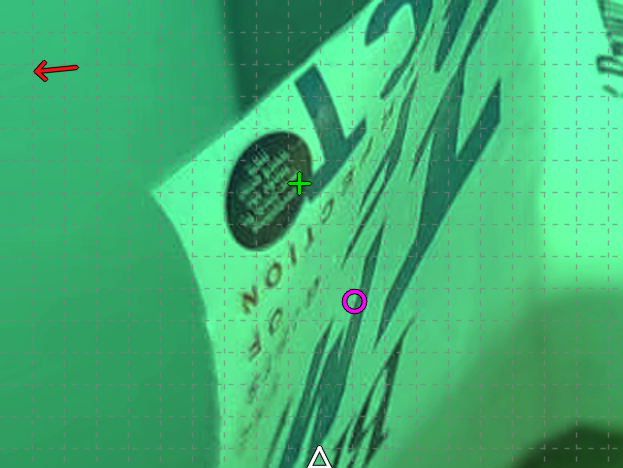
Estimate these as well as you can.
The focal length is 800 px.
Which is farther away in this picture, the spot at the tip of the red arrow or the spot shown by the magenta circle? the spot at the tip of the red arrow
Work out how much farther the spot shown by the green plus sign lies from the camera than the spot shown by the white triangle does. ~8.5 centimetres
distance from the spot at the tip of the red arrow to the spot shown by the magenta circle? ~52.3 centimetres
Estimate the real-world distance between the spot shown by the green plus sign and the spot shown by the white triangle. ~9.4 centimetres
